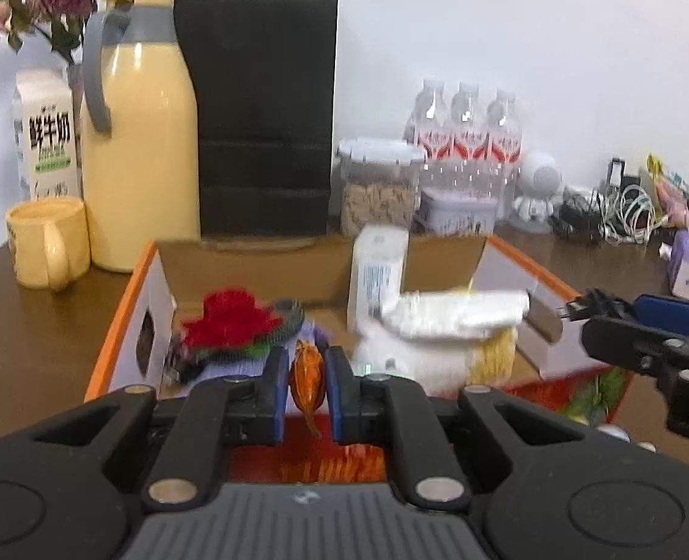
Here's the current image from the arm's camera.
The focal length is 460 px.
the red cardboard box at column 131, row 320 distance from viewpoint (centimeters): 26.3
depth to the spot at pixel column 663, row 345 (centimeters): 14.7
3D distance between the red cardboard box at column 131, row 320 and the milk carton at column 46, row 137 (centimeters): 37.4
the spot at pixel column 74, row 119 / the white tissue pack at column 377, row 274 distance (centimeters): 44.3
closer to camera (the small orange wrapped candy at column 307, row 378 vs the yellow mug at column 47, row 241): small orange wrapped candy
